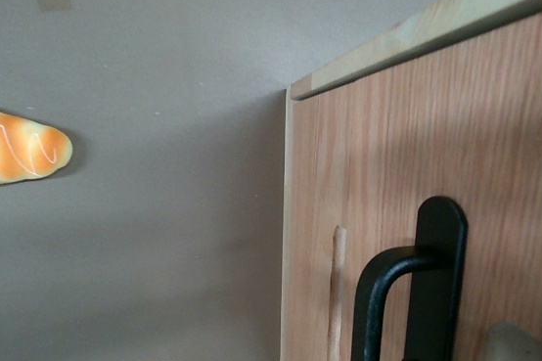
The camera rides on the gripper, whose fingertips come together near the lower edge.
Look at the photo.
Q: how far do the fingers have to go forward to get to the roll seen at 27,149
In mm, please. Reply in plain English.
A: Measured along the approach axis, the fingertips are short of the roll seen at 27,149 by 146mm.
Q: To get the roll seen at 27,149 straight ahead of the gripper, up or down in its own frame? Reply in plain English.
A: To aim directly at the roll seen at 27,149, the end effector must shift, in its own frame, up.
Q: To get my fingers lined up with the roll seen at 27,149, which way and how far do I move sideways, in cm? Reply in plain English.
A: The arm's lateral step to align the jaws with the roll seen at 27,149 is 20.9cm left.
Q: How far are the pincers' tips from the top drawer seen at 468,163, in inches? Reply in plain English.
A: The Euclidean distance from the gripper fingertips to the top drawer seen at 468,163 is 4.1in.
